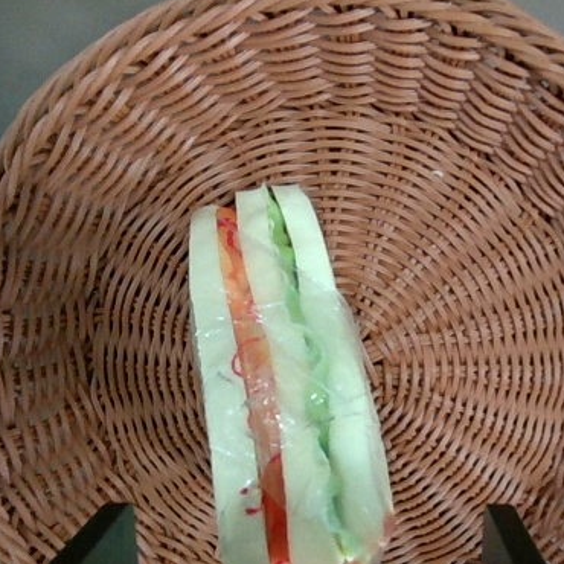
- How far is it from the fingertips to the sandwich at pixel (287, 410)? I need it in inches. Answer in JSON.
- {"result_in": 1.2}
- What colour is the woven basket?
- Light reddish brown
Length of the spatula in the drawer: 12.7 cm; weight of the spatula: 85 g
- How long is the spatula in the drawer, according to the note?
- The spatula in the drawer is 12.7 cm long.
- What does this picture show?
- A sandwich in clear plastic wrap lies in a round woven basket, with two dark gripper tips at the bottom edge of the view.
